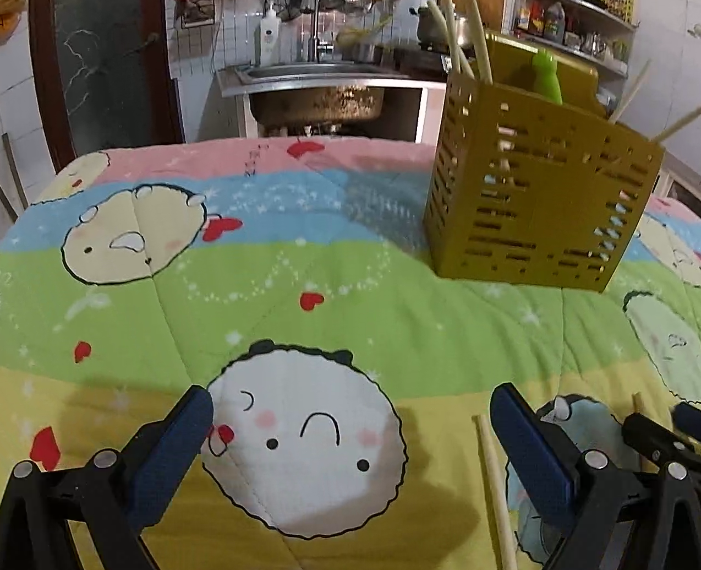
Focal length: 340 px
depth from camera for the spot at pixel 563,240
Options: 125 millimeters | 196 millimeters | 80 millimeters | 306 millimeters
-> 196 millimeters
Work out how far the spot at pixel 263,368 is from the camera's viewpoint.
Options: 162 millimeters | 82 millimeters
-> 162 millimeters
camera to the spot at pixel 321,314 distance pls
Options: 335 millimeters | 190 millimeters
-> 190 millimeters
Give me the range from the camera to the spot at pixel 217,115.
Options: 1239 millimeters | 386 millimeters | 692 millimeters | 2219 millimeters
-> 1239 millimeters
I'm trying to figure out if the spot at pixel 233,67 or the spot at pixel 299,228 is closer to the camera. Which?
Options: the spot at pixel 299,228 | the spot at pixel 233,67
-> the spot at pixel 299,228
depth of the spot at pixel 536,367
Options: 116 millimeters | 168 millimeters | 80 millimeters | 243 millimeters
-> 168 millimeters
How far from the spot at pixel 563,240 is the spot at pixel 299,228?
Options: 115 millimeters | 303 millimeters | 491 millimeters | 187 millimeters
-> 187 millimeters
